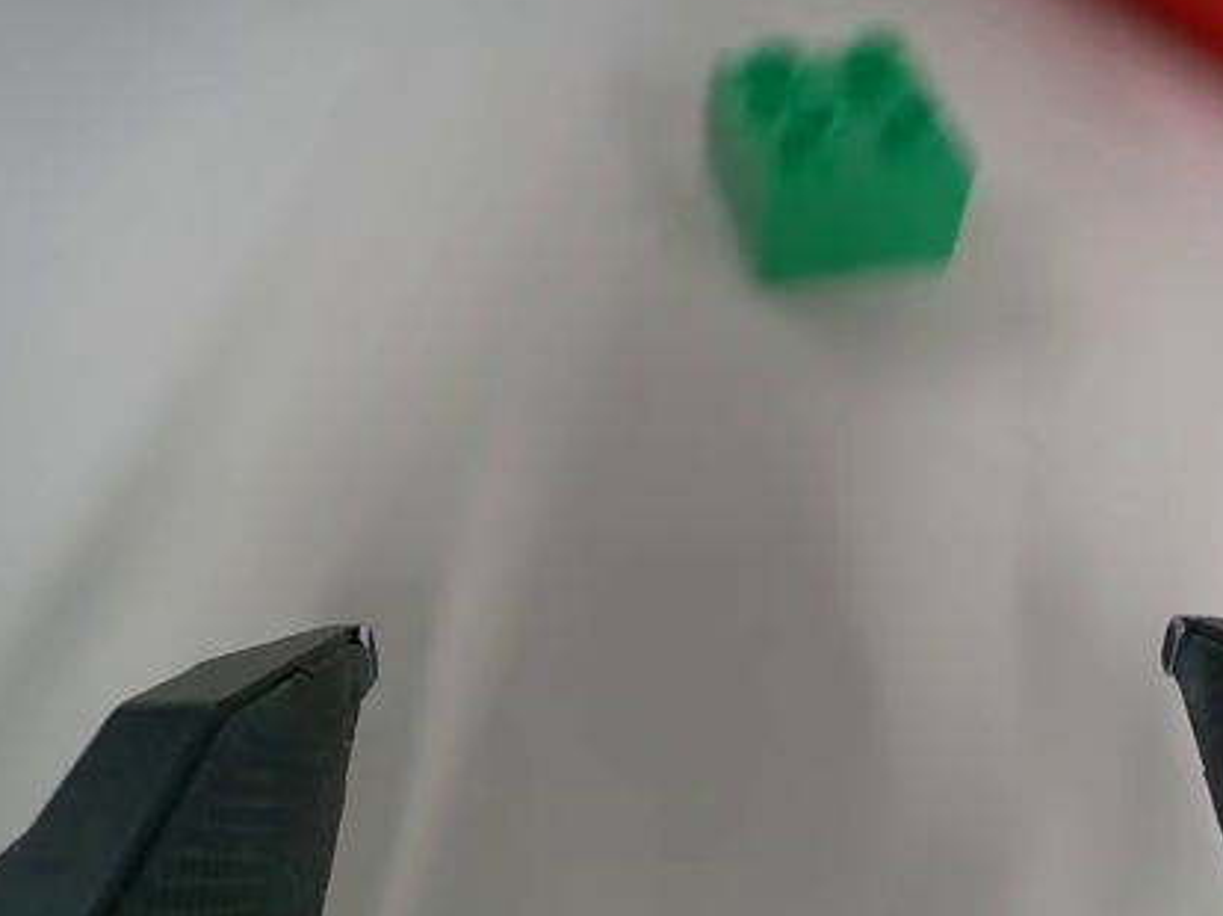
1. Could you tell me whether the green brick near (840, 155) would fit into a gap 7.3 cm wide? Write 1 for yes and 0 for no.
1
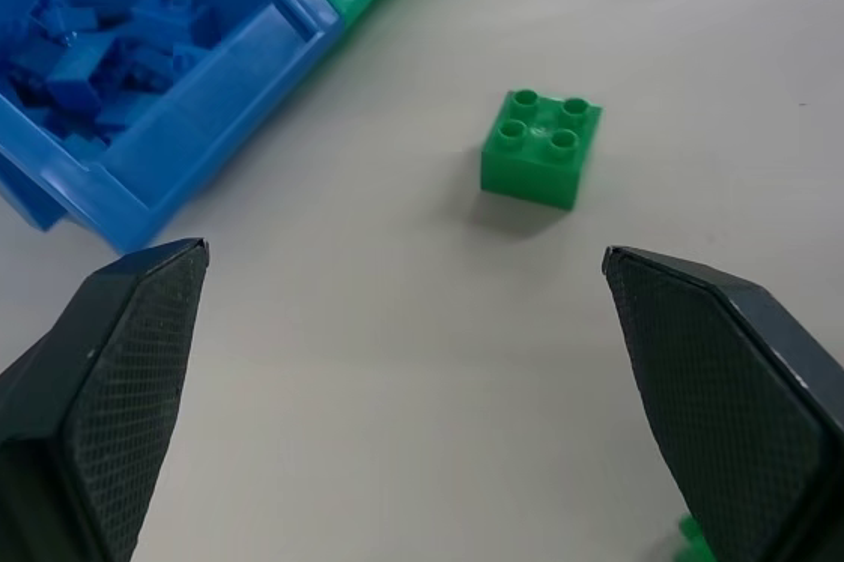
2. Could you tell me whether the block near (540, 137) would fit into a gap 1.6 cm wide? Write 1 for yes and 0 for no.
0
